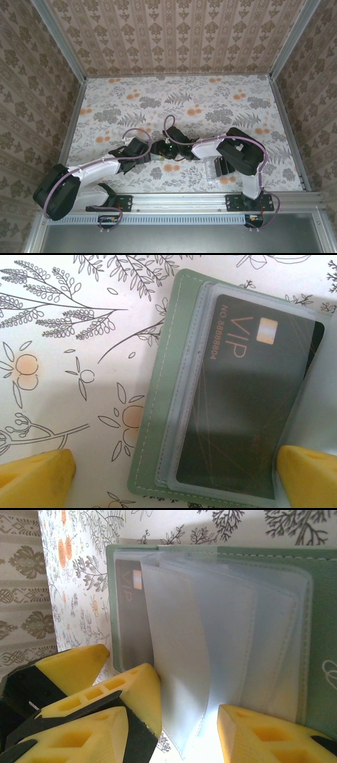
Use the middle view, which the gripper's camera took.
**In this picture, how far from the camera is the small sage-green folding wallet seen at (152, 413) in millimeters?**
93 mm

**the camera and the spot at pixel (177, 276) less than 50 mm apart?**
no

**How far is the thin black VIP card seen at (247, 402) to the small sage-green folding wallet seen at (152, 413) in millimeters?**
43 mm

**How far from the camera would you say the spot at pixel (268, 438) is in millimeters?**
92 mm

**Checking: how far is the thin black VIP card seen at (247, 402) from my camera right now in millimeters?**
92 mm

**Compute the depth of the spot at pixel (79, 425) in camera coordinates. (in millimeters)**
97 mm

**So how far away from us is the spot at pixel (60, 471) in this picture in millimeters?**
84 mm

